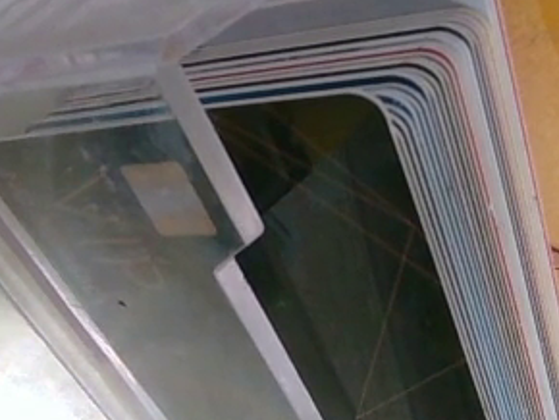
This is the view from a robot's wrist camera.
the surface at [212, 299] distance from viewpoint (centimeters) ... 9
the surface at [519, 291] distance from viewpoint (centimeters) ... 9
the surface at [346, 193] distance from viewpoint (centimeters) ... 8
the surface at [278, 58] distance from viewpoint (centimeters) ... 7
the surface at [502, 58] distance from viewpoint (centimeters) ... 8
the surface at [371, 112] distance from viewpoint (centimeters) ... 7
